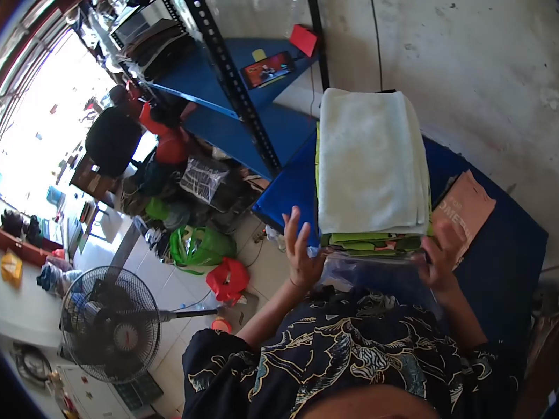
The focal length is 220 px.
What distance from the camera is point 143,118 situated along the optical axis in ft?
4.30

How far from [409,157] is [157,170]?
152.3 centimetres

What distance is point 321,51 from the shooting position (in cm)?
60.1

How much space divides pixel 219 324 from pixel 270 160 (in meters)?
1.14

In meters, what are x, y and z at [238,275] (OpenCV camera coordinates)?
(-0.278, 0.446, 1.386)

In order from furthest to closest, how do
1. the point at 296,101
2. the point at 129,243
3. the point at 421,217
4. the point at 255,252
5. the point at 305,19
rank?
the point at 129,243 → the point at 255,252 → the point at 296,101 → the point at 305,19 → the point at 421,217

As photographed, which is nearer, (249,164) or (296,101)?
(296,101)

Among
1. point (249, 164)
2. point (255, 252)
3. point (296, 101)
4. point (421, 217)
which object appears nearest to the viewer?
point (421, 217)

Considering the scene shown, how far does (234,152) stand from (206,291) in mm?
984

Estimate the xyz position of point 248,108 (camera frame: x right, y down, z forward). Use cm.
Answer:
(-8.6, -26.7, 52.2)

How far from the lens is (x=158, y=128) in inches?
53.08

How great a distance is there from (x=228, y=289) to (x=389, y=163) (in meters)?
1.32

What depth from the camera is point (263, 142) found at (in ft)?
2.18

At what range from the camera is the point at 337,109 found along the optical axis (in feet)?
1.16

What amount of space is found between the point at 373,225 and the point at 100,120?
2.40 m

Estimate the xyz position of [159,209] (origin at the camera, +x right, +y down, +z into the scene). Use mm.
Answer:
(-796, 8, 1262)

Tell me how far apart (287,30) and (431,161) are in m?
0.79

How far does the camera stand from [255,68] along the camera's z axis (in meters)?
0.53

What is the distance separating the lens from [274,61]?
52.4cm

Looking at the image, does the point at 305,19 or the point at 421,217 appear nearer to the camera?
the point at 421,217

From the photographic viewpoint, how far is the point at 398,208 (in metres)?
0.29

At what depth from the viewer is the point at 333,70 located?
2.146 feet

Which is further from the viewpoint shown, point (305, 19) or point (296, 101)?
point (296, 101)
